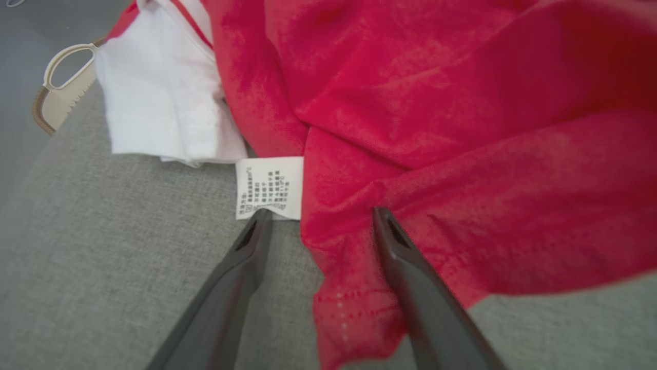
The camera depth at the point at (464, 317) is 2.3 inches.
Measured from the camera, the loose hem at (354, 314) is 3.2 inches away.
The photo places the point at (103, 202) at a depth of 4.5 inches.
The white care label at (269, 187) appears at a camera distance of 4.1 inches.
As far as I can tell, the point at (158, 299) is 3.8 inches from the camera.
